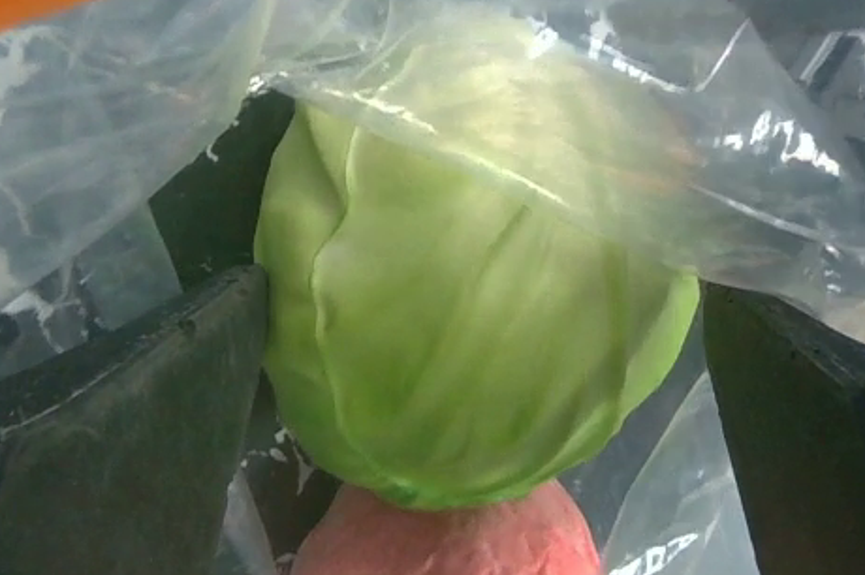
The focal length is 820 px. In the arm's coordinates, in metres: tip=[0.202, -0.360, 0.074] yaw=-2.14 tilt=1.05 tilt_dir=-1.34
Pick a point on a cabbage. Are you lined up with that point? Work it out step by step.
Cabbage: pixel (478, 327)
Going straight down, the gripper lands at: (481, 286)
Error right in the image ≈ -0.015 m
Error up in the image ≈ 0.000 m
Image right, in the arm's axes = (cos(yaw), sin(yaw)) = (cos(-2.14), sin(-2.14)) = (-0.539, -0.842)
Image up, in the arm's axes = (-sin(yaw), cos(yaw)) = (0.842, -0.539)
Move = error right × image right + error up × image up = -0.015 × (-0.539, -0.842) + 0.000 × (0.842, -0.539) = (0.008, 0.013) m
Target = tip + move = (0.202, -0.360) + (0.008, 0.013) = (0.210, -0.347) m
Length of the move = √(0.008² + 0.013²) = 0.015 m
Lined up (within 0.02 m)? 0.015 < 0.02, so yes
